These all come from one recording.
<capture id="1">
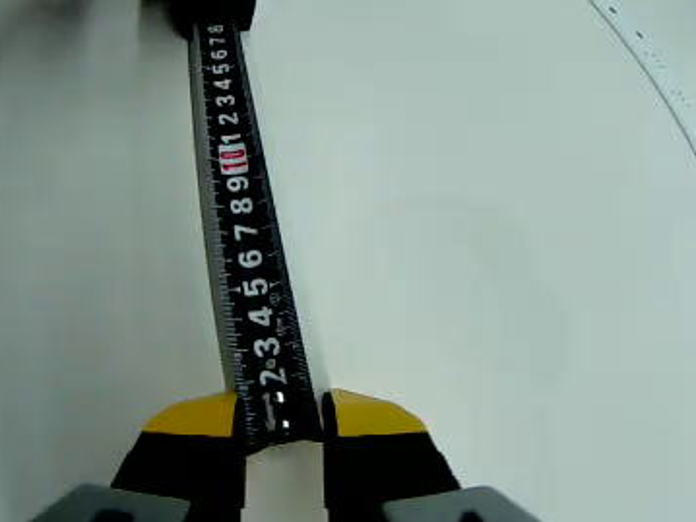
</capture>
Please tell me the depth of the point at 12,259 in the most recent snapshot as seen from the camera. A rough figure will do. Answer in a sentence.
Looking through the camera, the point at 12,259 in the most recent snapshot is about 12cm away.

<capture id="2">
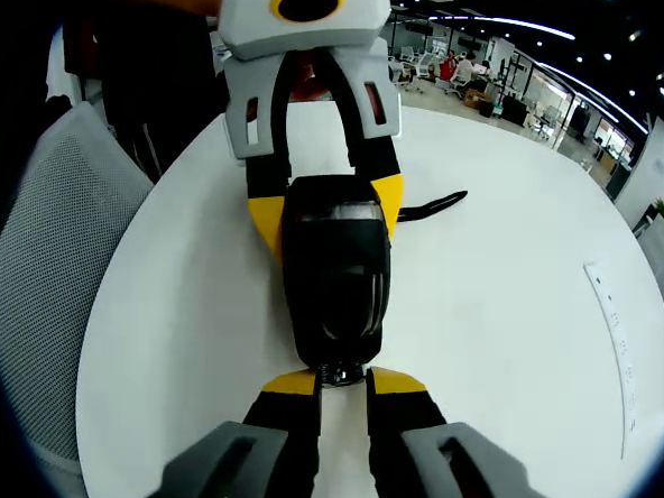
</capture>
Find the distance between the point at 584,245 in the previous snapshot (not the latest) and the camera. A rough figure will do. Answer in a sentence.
By my estimate, the point at 584,245 in the previous snapshot (not the latest) is 18cm from the camera.

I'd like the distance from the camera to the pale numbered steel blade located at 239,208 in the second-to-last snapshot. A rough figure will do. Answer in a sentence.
Measured from the camera, the pale numbered steel blade located at 239,208 in the second-to-last snapshot is 13cm away.

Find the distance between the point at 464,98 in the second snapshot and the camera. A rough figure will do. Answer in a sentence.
In camera coordinates, the point at 464,98 in the second snapshot has a depth of 308cm.

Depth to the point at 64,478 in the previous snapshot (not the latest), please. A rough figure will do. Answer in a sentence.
Measured from the camera, the point at 64,478 in the previous snapshot (not the latest) is 11cm away.

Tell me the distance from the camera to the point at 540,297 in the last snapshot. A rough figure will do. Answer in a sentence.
The point at 540,297 in the last snapshot sits 15cm from the camera.

